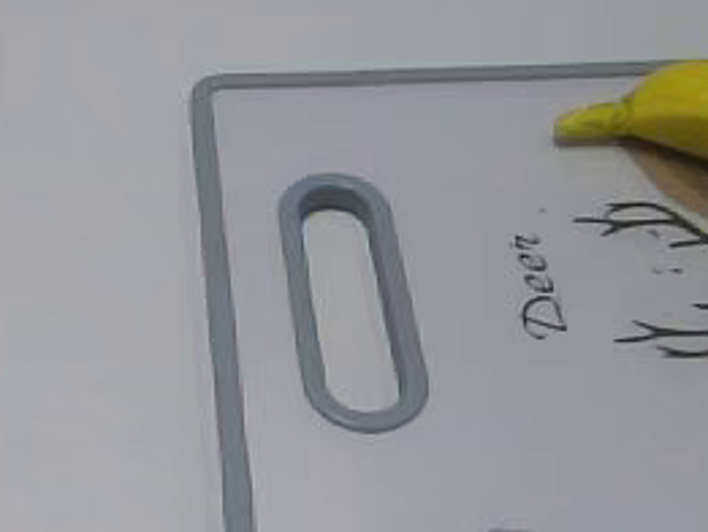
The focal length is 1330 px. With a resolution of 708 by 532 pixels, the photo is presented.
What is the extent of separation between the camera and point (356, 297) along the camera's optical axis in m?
0.452

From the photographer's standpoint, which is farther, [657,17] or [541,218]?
[657,17]

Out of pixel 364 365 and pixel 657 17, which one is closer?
pixel 364 365

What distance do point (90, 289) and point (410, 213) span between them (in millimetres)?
117

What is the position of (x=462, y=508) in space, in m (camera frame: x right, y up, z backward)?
(0.032, -0.072, -0.399)

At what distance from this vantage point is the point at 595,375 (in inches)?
17.18

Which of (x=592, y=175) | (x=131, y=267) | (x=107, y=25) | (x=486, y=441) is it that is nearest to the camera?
(x=486, y=441)

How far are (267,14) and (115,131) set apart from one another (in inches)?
3.65

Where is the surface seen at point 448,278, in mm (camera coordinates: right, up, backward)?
(32, -4, -458)

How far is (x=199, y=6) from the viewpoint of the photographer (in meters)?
0.555

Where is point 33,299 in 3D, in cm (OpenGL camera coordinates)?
(-10.8, -1.1, -44.2)

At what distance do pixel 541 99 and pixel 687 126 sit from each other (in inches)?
2.27

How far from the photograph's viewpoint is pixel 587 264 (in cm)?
46.8

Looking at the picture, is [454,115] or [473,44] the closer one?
[454,115]

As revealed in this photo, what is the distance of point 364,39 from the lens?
0.548 m

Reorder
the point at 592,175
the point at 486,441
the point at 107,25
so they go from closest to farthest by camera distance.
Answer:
1. the point at 486,441
2. the point at 592,175
3. the point at 107,25

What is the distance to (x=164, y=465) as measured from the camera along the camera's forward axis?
1.326 ft

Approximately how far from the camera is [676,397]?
43.4 centimetres

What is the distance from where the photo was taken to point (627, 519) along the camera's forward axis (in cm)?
40.3

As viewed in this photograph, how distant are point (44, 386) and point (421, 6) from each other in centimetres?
24.3

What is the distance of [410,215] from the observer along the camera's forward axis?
1.563 ft

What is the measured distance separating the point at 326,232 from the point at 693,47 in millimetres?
183

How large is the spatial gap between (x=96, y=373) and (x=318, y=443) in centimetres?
7.6
